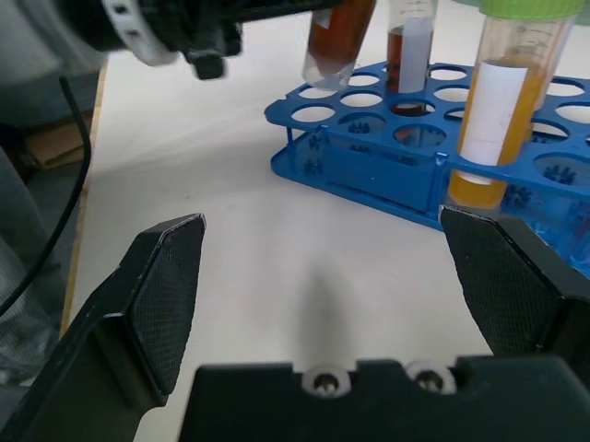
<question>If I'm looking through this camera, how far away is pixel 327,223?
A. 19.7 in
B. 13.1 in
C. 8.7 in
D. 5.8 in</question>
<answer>C.</answer>
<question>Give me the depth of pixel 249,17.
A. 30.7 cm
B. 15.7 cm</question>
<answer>B.</answer>
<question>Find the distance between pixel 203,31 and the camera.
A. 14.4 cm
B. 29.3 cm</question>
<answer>A.</answer>
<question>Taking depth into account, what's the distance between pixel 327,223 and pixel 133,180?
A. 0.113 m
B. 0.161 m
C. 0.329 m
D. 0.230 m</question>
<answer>B.</answer>
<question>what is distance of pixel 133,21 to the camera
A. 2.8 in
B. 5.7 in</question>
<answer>B.</answer>
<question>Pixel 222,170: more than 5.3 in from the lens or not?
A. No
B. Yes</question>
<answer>B.</answer>
